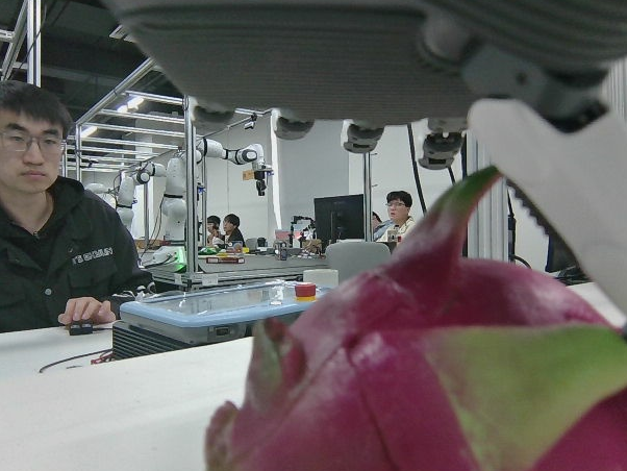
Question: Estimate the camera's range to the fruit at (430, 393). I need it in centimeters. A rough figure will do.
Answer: roughly 8 centimeters

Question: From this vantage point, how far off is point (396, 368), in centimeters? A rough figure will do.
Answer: roughly 8 centimeters

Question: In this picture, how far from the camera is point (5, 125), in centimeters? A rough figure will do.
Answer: roughly 101 centimeters

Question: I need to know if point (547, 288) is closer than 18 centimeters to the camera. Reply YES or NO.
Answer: YES

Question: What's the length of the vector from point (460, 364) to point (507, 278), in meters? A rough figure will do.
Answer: roughly 0.03 meters

